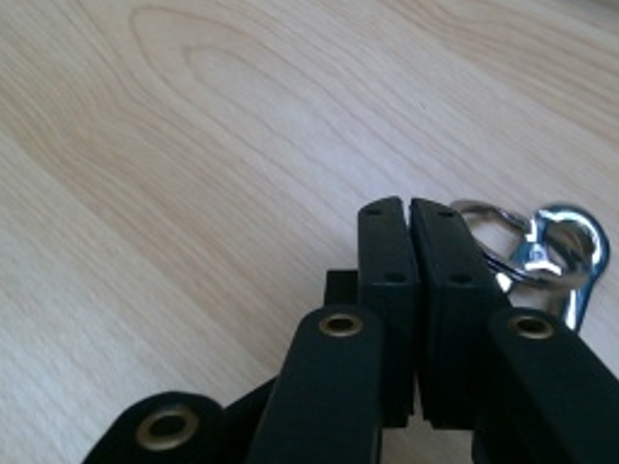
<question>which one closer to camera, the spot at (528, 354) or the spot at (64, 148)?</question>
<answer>spot at (528, 354)</answer>
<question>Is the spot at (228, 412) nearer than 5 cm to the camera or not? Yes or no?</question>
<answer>no</answer>
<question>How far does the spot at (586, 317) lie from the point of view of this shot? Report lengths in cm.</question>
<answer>10.3</answer>
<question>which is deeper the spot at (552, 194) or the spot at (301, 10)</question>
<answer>spot at (301, 10)</answer>
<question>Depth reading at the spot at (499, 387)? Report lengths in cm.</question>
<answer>6.5</answer>
